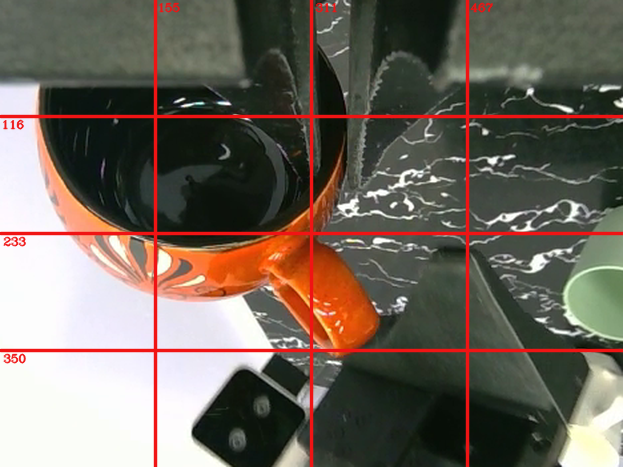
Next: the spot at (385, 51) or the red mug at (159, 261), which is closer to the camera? The spot at (385, 51).
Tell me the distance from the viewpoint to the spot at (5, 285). 67.1 cm.
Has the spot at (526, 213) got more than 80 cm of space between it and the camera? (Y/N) N.
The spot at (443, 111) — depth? 49.9 cm.
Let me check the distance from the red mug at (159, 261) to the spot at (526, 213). 46.9 cm.
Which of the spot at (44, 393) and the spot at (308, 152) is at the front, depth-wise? The spot at (308, 152).
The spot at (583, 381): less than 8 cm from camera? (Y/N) N.
